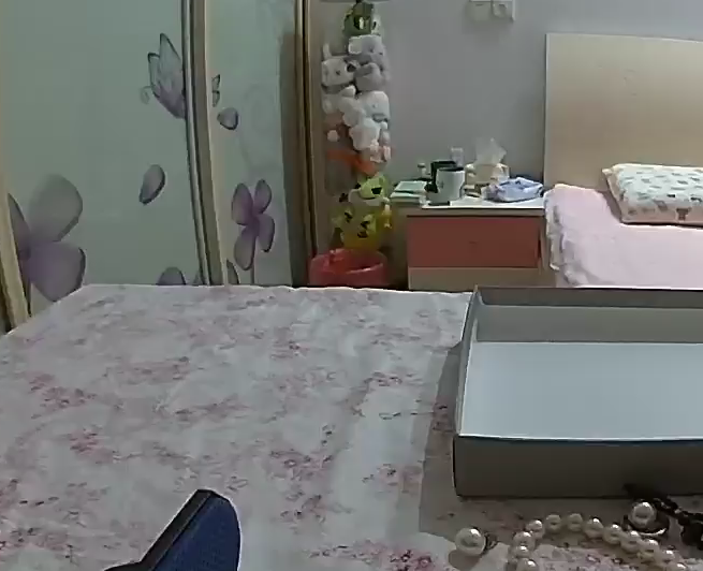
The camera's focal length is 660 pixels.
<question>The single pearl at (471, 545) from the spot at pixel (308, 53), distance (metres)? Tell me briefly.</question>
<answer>2.25 m or so.</answer>
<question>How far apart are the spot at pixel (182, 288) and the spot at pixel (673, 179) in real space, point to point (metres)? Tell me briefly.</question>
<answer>Approximately 1.76 m.</answer>
